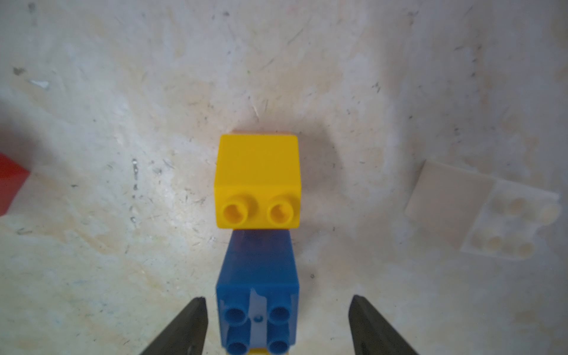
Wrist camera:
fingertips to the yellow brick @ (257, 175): Left: 1 cm / up: 6 cm / forward: 0 cm.
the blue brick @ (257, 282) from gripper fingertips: 3 cm.
